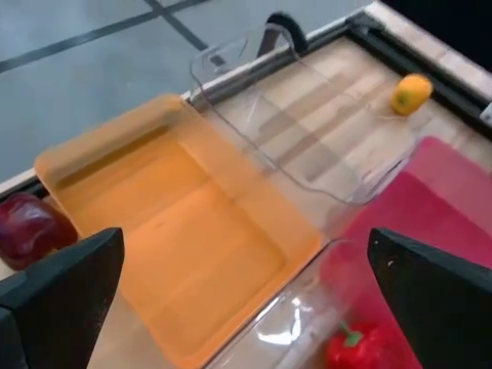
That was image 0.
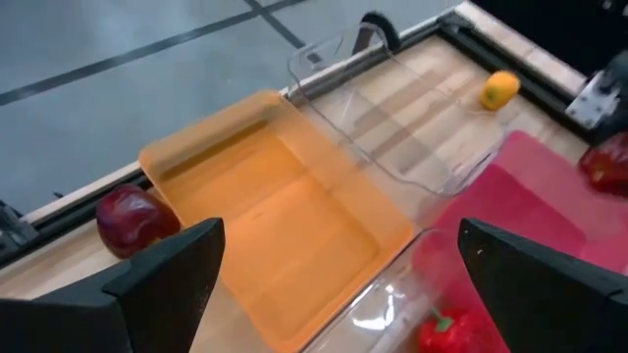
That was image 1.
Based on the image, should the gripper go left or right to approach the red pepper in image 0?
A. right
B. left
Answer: A
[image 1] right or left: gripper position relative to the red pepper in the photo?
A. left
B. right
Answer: A
